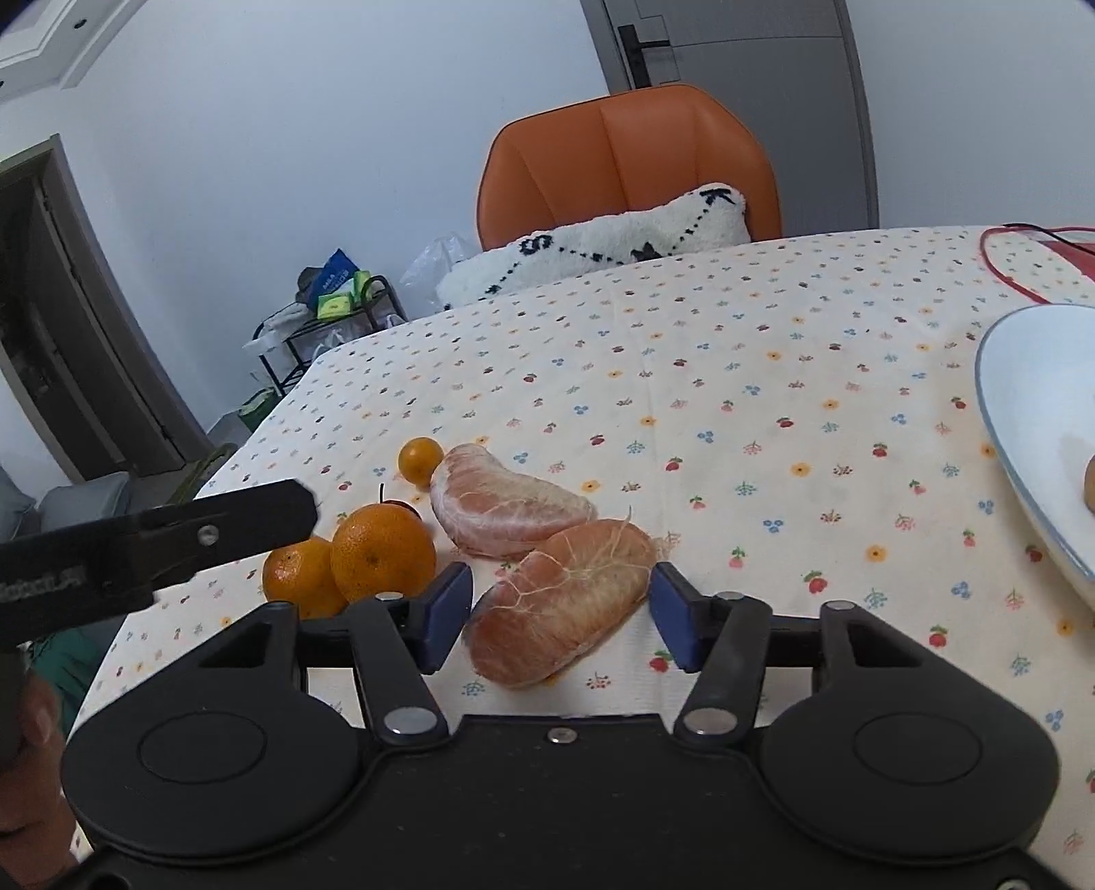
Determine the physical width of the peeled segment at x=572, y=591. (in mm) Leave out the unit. 36
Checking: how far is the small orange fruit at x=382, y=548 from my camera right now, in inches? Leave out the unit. 6.8
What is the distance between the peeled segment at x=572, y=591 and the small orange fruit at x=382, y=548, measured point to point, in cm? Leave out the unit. 7.0
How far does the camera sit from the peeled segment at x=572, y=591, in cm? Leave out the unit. 15.8
